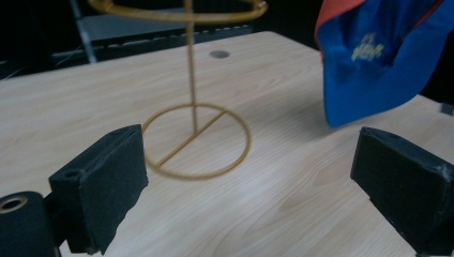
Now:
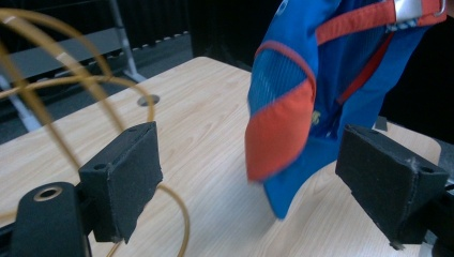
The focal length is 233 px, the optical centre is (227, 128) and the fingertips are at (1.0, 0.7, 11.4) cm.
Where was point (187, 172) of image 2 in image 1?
[252, 107]
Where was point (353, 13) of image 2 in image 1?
out of view
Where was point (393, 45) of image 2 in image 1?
out of view
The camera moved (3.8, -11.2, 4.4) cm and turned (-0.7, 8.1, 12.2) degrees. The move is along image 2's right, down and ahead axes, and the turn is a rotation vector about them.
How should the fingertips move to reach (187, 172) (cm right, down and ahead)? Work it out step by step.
In image 1: (252, 107)
Lens distortion: small
Corrected for the turn = (252, 107) rotated by (0.7, -8.1, -12.2) degrees = (214, 103)
Disparity in y = 103 − 172 = -69 px
Pixels from centre = 103 − 128 = -25 px
Depth = (focal length × move down − pixels from centre × move ahead) / disparity = (233 × (-11.2) − (-25) × 4.4) / (-69) = (-2609.6 − (-110)) / (-69) = -2499.6 / (-69) = 36.2 cm
Right of the camera = (x − centre x) × depth / focal length = (187 − 227) × 36.2 / 233 = -6.2 cm
Down from the camera = (y − centre y) × depth / focal length = (172 − 128) × 36.2 / 233 = 6.8 cm
From the fingertips = (right, down, depth) − fingertips = (-6.2, 6.8, 36.2) − (1.0, 0.7, 11.4) = (-7.2, 6.1, 24.8) cm
If I closed now, would that point be between the fingertips? no
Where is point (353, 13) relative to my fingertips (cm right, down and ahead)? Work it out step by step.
In image 1: out of view, so can't triangulate
Depth ≈ 15.7 cm
Right of the camera ≈ 8.6 cm
Down from the camera ≈ -7.9 cm
From the fingertips = (right, down, depth) − fingertips = (8.6, -7.9, 15.7) − (1.0, 0.7, 11.4) = (7.6, -8.6, 4.3) cm
If I closed now, would that point be between the fingertips? no
